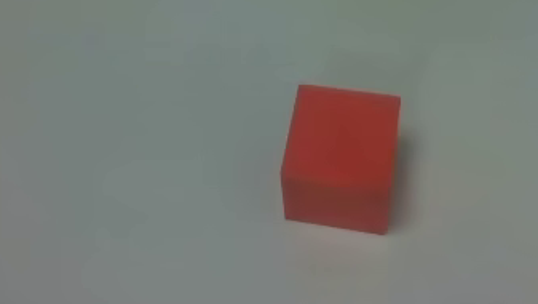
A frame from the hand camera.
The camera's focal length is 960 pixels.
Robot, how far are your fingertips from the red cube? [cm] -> Around 23.9 cm, I'd say.
